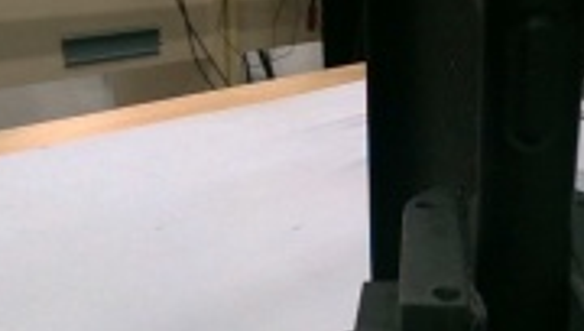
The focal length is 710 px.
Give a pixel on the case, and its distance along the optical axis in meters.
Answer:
[520, 60], 0.072 meters

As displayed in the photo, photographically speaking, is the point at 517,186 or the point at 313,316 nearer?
the point at 517,186

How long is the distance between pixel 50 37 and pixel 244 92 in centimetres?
102.6

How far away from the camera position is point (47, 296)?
0.32 m

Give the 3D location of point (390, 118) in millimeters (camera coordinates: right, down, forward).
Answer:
(17, -8, 120)

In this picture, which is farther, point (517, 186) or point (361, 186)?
point (361, 186)

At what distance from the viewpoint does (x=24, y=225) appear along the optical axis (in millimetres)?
377

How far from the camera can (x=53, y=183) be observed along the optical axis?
421mm

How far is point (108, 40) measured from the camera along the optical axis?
1614 millimetres

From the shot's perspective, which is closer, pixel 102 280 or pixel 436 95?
pixel 436 95

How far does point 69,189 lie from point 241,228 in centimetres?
10.5

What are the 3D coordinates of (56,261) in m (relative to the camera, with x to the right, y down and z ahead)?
(-0.105, 0.044, 0.346)

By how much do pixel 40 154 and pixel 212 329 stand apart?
8.42 inches

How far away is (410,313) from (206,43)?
5.625ft

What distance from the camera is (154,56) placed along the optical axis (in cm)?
168.4

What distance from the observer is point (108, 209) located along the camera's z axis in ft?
1.29

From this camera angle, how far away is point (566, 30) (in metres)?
0.07

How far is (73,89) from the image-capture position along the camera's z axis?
1605mm
